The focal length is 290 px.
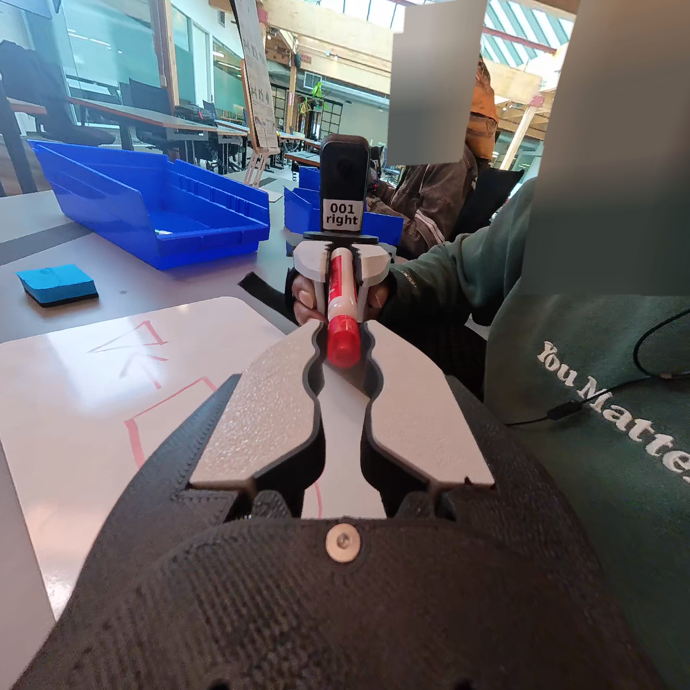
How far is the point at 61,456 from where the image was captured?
7.26 inches

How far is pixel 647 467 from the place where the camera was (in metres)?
0.163

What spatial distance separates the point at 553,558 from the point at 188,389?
10.27 inches

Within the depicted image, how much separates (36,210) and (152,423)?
53.4cm

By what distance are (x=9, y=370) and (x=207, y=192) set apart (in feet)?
1.522

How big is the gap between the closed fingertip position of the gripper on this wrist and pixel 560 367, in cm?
19.7

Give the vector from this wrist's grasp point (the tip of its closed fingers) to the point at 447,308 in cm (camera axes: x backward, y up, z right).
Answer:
(-28.1, 4.5, 15.1)

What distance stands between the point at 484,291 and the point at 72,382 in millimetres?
446

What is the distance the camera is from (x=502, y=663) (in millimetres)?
38

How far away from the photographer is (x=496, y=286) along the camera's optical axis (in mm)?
375

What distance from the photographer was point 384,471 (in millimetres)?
70

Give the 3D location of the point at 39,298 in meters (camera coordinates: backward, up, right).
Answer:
(-0.289, 0.046, -0.305)

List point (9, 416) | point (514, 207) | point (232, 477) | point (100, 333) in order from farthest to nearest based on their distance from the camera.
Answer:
point (514, 207) > point (100, 333) > point (9, 416) > point (232, 477)

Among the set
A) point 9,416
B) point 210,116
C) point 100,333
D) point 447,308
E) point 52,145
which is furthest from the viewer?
point 210,116

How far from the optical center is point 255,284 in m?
0.324

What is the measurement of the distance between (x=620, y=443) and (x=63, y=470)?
0.343m

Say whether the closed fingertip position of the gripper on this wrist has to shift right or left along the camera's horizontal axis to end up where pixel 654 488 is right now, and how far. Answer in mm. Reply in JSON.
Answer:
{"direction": "right", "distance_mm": 169}

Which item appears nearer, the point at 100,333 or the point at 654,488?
the point at 654,488

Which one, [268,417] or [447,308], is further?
[447,308]

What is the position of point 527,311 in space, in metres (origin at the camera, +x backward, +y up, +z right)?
(-0.283, 0.033, 0.178)

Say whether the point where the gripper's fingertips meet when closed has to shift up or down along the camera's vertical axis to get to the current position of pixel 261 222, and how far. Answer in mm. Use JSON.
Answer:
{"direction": "up", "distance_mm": 214}

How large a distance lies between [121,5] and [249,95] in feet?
20.150

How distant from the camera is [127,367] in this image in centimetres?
25.3

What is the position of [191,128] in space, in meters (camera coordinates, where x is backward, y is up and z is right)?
(-2.759, 2.060, -1.464)

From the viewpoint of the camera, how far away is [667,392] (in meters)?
0.164

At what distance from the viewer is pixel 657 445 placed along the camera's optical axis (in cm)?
16.2

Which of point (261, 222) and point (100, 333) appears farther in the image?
point (261, 222)
